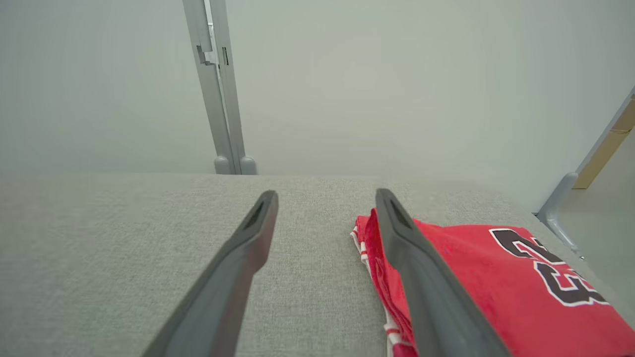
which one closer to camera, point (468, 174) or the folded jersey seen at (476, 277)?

the folded jersey seen at (476, 277)

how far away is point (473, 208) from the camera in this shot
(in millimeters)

336 millimeters

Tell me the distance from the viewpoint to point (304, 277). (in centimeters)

22.3 centimeters

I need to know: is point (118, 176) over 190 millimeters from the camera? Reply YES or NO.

YES

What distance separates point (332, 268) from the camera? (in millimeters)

233 millimeters

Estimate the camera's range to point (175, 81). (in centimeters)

54.4 centimeters

